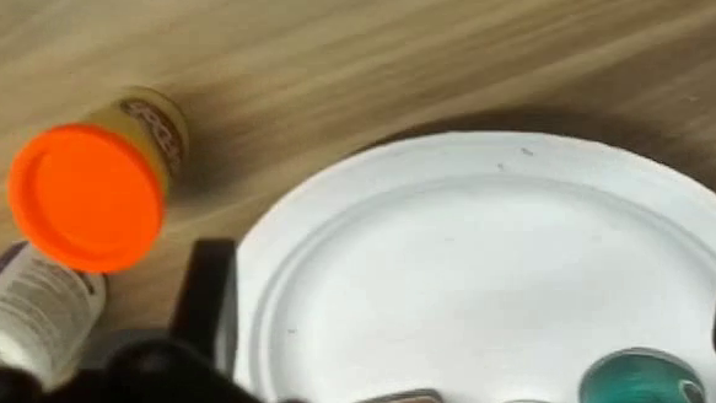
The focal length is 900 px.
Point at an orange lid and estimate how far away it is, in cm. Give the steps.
Location: (86, 199)
Edges: (29, 142), (143, 256)
Size in pixels = sqrt((143 - 29)^2 + (256 - 142)^2) = 161 px
Physical size: about 5.1 cm
Depth = focal length * physical size / size in pixels = 900 * 5.1 / 161 = 28.5 cm
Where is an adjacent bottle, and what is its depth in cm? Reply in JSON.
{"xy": [20, 322], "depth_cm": 31.5}
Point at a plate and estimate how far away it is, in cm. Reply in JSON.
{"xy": [479, 257], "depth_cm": 32.7}
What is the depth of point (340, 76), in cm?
31.0
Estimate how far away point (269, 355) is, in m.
0.35
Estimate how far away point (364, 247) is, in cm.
33.3
